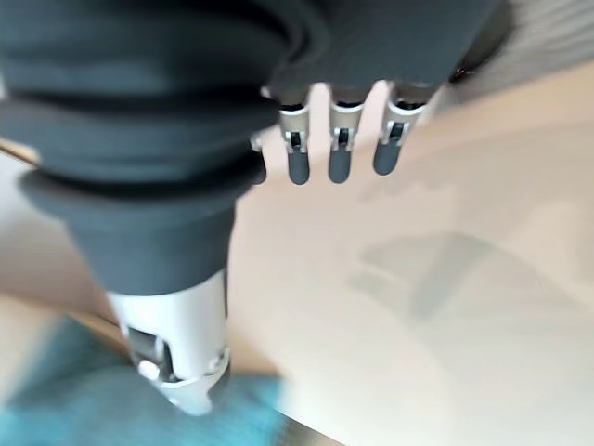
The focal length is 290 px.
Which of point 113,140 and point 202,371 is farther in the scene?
point 202,371

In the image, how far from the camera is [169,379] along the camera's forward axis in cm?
7.9

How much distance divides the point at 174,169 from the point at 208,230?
0.049 feet

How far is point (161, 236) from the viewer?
0.179ft

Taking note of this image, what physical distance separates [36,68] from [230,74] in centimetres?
2.5

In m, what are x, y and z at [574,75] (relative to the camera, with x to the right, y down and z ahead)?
(0.160, -0.089, 0.158)

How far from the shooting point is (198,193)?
5.2 centimetres

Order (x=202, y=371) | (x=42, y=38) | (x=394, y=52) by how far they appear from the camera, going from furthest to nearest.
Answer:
1. (x=202, y=371)
2. (x=394, y=52)
3. (x=42, y=38)

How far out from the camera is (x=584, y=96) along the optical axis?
15.6 cm

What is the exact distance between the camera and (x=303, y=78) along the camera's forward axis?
0.06 metres

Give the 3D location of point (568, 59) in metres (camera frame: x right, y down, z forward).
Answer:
(0.164, -0.102, 0.165)

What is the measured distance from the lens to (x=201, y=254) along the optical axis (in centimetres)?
6.1

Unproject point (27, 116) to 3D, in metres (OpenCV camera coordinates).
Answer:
(-0.036, -0.017, 0.041)

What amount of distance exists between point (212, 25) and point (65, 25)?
0.66 inches

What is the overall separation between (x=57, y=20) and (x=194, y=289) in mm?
48

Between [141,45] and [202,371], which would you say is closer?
[141,45]

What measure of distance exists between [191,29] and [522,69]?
22.3 centimetres

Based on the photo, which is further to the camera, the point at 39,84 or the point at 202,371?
the point at 202,371

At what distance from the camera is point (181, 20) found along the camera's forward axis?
0.04 m

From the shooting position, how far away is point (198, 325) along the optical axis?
7.0 centimetres

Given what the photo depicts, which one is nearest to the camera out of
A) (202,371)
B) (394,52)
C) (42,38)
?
(42,38)

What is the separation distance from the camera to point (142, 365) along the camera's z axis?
0.08 meters
